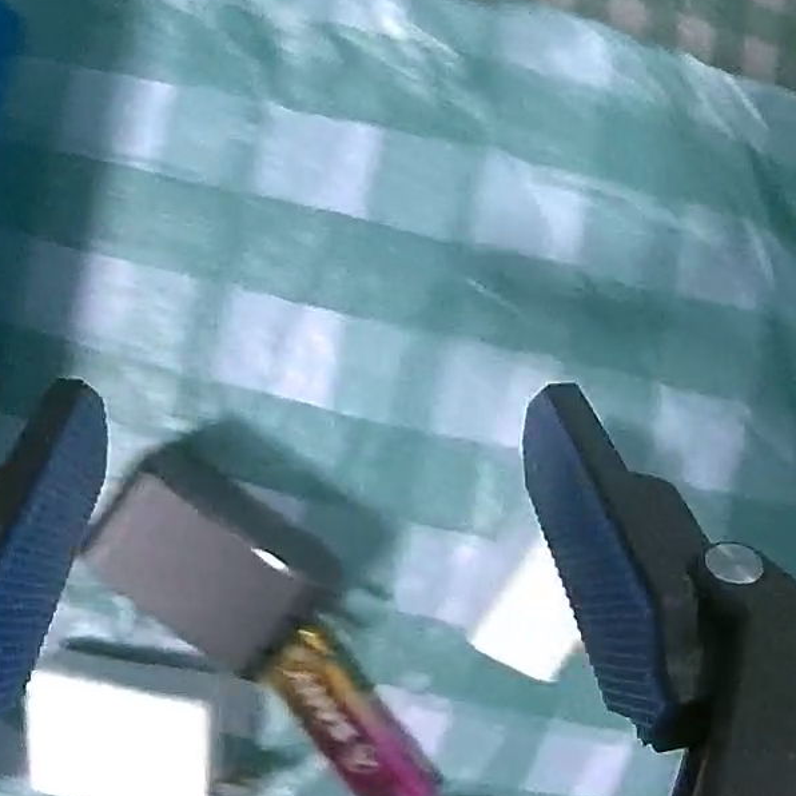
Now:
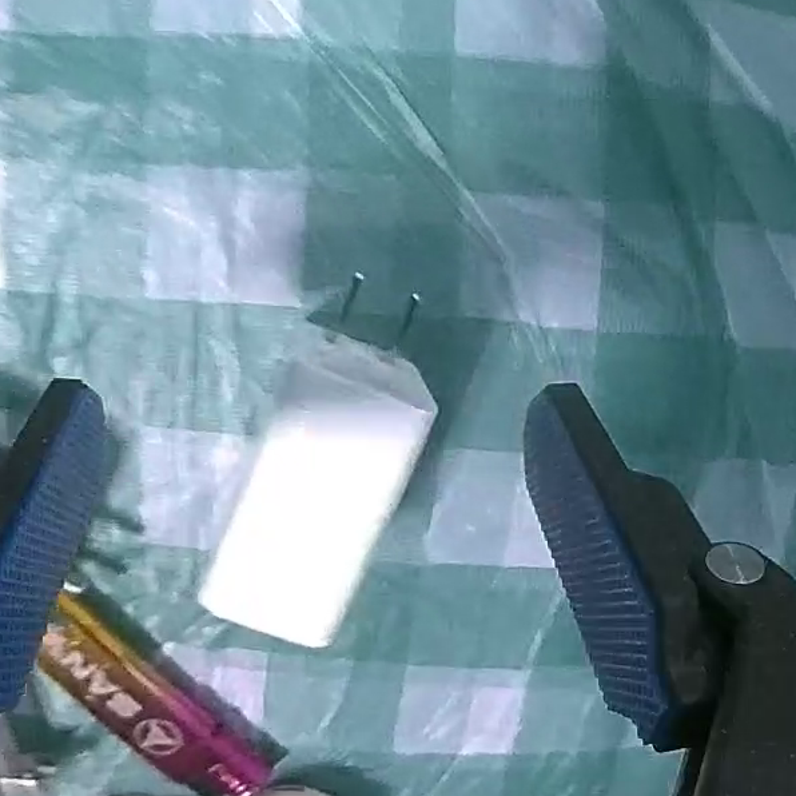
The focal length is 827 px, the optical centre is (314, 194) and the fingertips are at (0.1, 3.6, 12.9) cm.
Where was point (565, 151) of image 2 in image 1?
[733, 370]
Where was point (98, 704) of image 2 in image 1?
[320, 728]
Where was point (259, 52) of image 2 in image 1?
[543, 271]
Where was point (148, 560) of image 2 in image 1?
[388, 622]
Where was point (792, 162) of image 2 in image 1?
out of view
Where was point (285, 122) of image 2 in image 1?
[554, 323]
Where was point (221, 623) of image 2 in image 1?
[430, 673]
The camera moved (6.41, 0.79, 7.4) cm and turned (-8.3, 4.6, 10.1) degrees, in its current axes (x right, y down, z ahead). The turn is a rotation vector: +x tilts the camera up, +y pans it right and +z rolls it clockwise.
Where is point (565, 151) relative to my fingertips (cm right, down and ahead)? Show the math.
Match in image 1: (733, 370)
Lens distortion: too large to triangulate
Estimated depth: about 18.2 cm
Right of the camera: about 5.7 cm
Down from the camera: about -1.0 cm
From the fingertips = (right, down, depth) - fingertips = (5.7, -1.0, 18.2) - (0.1, 3.6, 12.9) = (5.6, -4.6, 5.3) cm
Would the fingertips close on that exact spot? no
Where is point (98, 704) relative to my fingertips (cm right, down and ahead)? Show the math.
Match in image 1: (320, 728)
Lens distortion: too large to triangulate
Estimated depth: about 17.3 cm
Right of the camera: about -5.4 cm
Down from the camera: about 12.8 cm
From the fingertips = (right, down, depth) - fingertips = (-5.4, 12.8, 17.3) - (0.1, 3.6, 12.9) = (-5.5, 9.2, 4.4) cm
Would the fingertips close on that exact spot? no
